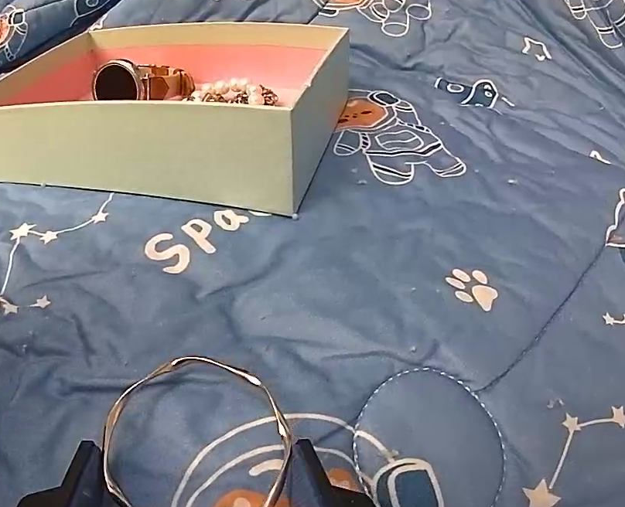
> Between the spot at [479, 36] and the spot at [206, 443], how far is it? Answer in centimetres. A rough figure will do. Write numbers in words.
thirty-seven centimetres
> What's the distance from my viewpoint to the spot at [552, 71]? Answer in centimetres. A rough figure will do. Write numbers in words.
thirty-three centimetres
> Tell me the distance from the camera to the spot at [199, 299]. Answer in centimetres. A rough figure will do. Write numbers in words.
sixteen centimetres
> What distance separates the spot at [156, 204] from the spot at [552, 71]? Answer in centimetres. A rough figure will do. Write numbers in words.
thirty-three centimetres
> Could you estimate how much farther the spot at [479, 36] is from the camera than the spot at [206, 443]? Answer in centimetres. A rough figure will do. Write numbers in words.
twenty-three centimetres
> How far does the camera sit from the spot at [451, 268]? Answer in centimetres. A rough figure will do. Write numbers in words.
eighteen centimetres
